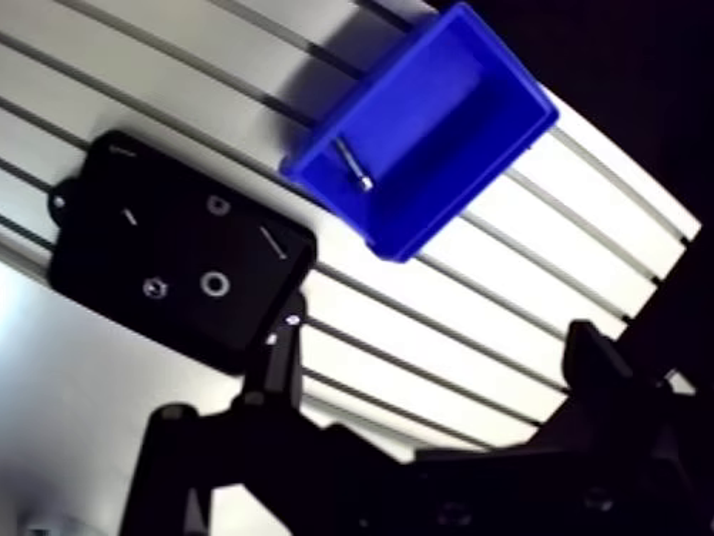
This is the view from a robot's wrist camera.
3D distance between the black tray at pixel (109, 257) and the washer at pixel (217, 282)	0.095 m
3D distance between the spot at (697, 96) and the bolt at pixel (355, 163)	1.363 m
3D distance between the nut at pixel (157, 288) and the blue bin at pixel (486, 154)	0.284 m
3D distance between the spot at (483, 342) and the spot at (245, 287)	0.223 m
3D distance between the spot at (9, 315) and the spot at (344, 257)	0.322 m
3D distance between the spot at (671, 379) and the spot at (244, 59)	2.000 m
